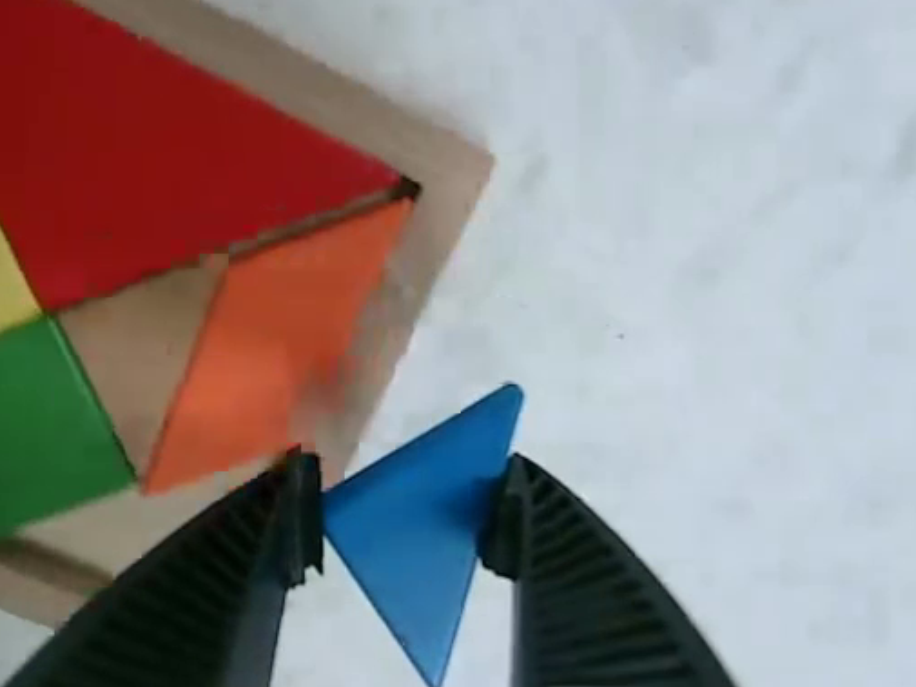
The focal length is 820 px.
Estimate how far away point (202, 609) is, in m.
0.095
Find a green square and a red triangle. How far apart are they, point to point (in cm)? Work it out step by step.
Green square: at (4, 417), depth ≈ 16.6 cm
Red triangle: at (126, 164), depth ≈ 15.2 cm
Difference in the image plane ≈ 5.6 cm
Depth difference = 16.6 − 15.2 = 1.4 cm
Total distance = √(difference in the image plane² + depth difference²) = √(5.6² + 1.4²) = 5.8 cm
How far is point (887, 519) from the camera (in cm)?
18.6
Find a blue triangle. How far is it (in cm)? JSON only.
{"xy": [387, 553], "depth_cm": 12.5}
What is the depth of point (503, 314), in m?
0.169
